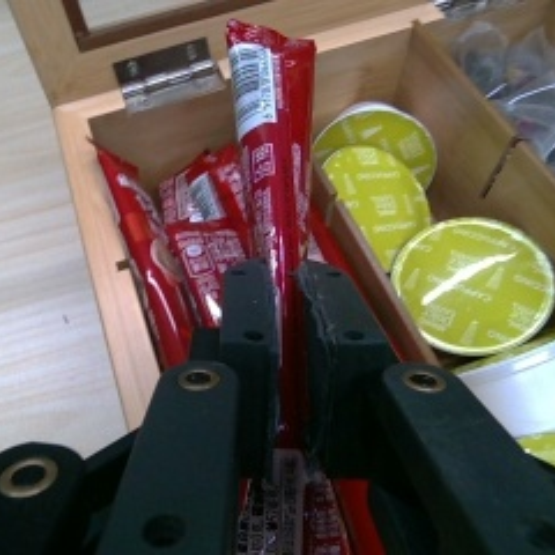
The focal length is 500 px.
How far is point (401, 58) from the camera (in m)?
0.214
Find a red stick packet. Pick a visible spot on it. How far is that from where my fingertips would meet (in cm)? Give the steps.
Where the fingertips would meet: at (281, 311), depth ≈ 11.4 cm
Red stick packet: at (142, 225), depth ≈ 15.4 cm
Forward = object depth − fingertip depth = 15.4 − 11.4 = 4.0 cm
Right of the fingertips ≈ -3.9 cm
Down from the fingertips ≈ -2.4 cm
Straight-line distance = √(forward² + right² + down²) = √(4.0² + (-3.9)² + (-2.4)²) = 6.1 cm
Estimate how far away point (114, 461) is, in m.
0.067
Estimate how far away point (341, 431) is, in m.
0.079
